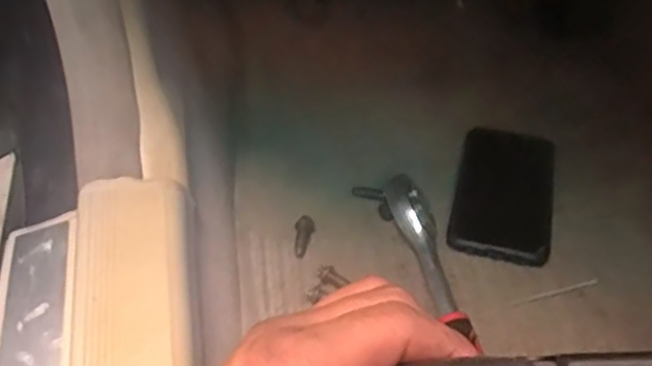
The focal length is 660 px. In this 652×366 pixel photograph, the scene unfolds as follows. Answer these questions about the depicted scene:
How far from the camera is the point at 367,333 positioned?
22.3cm

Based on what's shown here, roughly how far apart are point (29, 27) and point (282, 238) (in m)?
0.24

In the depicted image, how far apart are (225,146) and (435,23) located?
271mm

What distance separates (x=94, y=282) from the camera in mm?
366

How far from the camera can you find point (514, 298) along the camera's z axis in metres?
0.50

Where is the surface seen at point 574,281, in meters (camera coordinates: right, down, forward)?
(0.193, 0.077, 0.510)

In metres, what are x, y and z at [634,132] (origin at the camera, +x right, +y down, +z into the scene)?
(0.298, -0.048, 0.632)

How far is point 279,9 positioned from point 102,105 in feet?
1.03

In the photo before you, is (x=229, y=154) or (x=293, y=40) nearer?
(x=229, y=154)

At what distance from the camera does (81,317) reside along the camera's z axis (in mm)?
354

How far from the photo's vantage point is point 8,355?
36.5 cm

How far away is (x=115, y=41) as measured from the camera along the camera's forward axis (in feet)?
1.35

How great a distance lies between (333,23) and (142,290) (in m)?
0.42

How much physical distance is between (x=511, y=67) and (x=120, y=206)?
47.6 centimetres

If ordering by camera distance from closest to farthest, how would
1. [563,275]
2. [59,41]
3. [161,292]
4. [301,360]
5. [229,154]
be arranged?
[301,360] < [161,292] < [59,41] < [563,275] < [229,154]

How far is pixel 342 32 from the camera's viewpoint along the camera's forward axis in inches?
27.45

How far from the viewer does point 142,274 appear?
1.210 ft

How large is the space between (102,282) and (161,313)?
0.131 feet

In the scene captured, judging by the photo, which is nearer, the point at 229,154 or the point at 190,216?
the point at 190,216

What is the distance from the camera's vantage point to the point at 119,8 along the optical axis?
1.315ft

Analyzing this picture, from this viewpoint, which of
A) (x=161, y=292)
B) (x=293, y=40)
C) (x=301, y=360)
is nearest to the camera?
(x=301, y=360)

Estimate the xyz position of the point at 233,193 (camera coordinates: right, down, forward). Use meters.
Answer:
(-0.080, 0.009, 0.565)

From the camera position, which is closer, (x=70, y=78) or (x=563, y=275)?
(x=70, y=78)
